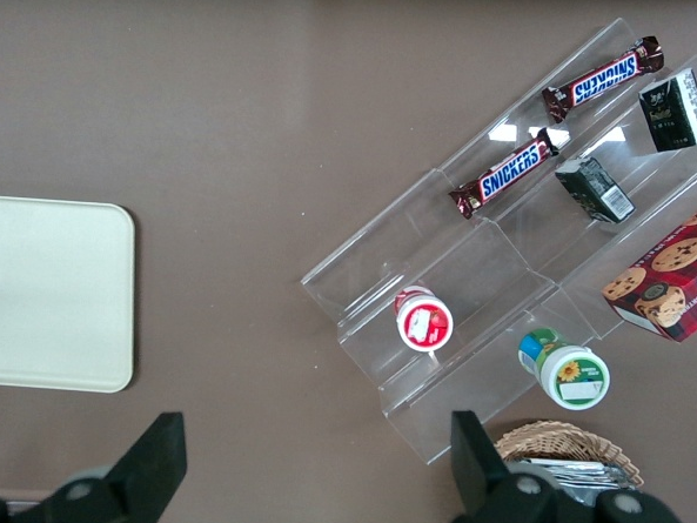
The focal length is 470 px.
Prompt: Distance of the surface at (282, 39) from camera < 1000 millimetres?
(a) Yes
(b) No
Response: (a) Yes

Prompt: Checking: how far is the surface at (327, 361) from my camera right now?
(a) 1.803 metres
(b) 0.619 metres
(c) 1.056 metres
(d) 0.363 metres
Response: (b) 0.619 metres

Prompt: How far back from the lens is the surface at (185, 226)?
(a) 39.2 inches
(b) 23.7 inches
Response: (b) 23.7 inches

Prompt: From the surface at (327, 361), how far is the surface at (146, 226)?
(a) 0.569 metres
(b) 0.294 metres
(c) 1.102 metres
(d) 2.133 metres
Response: (b) 0.294 metres

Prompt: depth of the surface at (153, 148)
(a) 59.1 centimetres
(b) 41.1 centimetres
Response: (a) 59.1 centimetres

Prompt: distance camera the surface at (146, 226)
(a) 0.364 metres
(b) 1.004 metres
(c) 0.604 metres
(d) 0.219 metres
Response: (c) 0.604 metres

